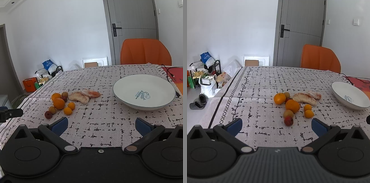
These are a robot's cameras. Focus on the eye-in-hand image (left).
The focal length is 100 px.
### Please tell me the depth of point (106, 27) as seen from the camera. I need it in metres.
1.519m

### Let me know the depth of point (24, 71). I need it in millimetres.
2317mm

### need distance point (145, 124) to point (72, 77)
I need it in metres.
0.537m

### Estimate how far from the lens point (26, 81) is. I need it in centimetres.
228.0cm

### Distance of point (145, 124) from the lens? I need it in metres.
0.092m

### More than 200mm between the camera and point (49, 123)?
yes

